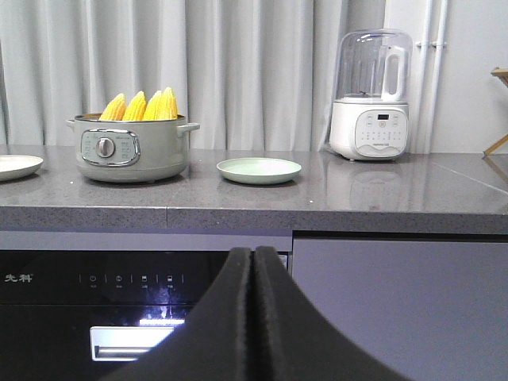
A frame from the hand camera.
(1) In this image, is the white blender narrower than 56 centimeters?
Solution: Yes
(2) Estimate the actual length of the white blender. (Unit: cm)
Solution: 35.8 centimeters
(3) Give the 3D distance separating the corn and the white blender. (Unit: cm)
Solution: 63.0 centimeters
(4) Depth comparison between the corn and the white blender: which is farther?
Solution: The white blender
